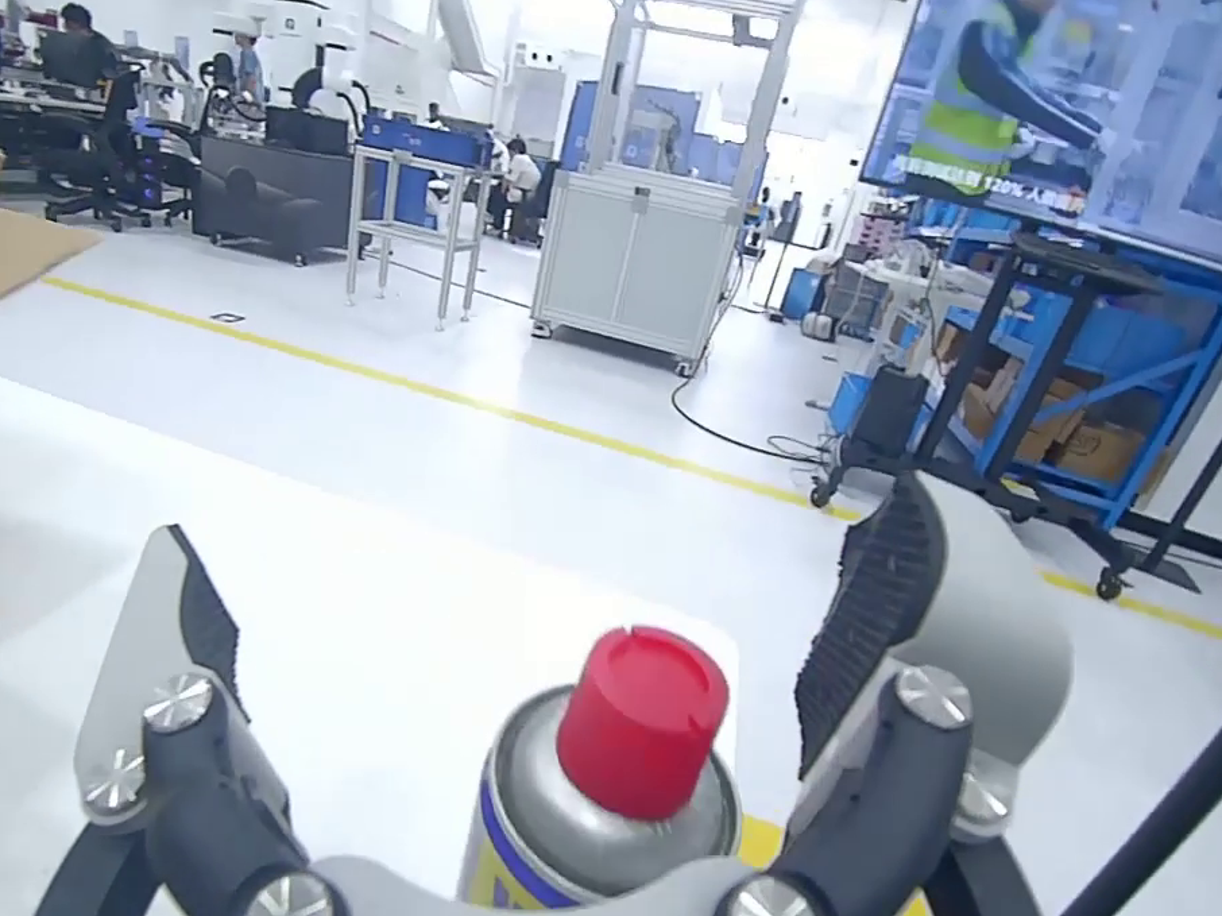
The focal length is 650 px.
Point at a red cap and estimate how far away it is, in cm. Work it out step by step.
Position in the image: (644, 715)
Edge pixels: (605, 810), (678, 634)
Apparent span = √((678 - 605)² + (810 - 634)²) = 191 px
Physical span ≈ 4.3 cm
Depth = focal length × physical span / apparent span = 650 × 4.3 / 191 = 14.6 cm
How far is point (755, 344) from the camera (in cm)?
404.7
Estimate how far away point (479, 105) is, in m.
5.336
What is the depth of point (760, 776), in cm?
109.9
